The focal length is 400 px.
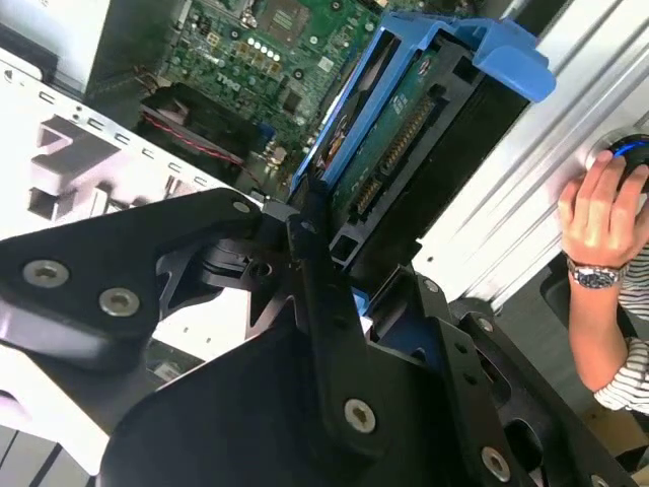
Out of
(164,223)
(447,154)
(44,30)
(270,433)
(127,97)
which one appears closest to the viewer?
(270,433)

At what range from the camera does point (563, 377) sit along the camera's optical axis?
1.883 metres

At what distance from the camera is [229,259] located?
10.6 centimetres

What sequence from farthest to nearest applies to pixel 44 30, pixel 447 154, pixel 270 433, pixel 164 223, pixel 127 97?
pixel 127 97 → pixel 44 30 → pixel 447 154 → pixel 164 223 → pixel 270 433

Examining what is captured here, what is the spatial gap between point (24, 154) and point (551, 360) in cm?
206.3

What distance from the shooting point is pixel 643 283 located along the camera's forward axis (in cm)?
74.4

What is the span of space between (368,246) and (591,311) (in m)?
0.575

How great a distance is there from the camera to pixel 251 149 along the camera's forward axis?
1.200ft

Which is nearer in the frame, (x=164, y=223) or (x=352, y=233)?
(x=164, y=223)

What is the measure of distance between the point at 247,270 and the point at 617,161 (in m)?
0.477

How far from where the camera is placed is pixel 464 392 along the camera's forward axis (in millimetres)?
79

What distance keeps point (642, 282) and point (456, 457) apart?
892mm

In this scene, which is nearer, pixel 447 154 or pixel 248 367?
pixel 248 367

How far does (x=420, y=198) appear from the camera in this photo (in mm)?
120

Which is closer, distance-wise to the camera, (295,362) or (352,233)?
(295,362)

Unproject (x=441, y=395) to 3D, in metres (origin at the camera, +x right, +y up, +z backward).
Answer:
(0.024, -0.031, -0.081)

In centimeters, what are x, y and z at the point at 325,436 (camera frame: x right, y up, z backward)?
(0.0, -2.9, -5.9)

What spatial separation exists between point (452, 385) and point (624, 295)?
0.926m

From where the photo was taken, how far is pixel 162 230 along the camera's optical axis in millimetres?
88

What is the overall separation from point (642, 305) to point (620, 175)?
494mm

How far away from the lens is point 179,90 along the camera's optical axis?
0.376 metres

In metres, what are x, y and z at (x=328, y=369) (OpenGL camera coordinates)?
(0.001, -0.022, -0.068)

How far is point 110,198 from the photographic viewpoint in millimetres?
521
